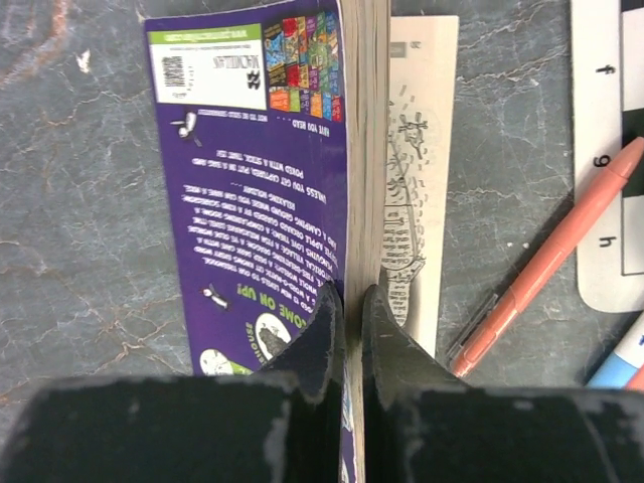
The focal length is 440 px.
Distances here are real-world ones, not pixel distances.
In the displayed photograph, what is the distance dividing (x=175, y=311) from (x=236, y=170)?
11.2cm

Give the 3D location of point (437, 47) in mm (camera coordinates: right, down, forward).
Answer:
(48, -81, 178)

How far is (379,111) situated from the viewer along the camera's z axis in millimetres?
125

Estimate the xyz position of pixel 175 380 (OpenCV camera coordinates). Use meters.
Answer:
(-0.011, 0.011, 0.035)

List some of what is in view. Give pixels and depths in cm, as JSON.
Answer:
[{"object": "pens", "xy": [552, 252], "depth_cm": 18.6}, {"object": "purple book", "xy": [251, 181], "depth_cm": 18.3}]

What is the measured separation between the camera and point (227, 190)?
0.646 feet

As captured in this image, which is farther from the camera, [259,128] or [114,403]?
[259,128]

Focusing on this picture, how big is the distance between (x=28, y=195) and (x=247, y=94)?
0.161 m

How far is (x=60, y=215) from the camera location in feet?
0.845

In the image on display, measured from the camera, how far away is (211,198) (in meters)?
0.206

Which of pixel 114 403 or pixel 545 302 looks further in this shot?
pixel 545 302

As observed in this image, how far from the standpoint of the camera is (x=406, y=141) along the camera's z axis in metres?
0.194

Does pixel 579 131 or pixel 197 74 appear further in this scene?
pixel 197 74

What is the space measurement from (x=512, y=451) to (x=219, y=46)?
0.189 metres

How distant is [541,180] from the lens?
18.4 centimetres

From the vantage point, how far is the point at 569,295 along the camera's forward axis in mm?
198

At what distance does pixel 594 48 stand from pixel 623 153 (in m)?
0.044

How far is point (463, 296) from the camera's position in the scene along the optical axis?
21.3cm
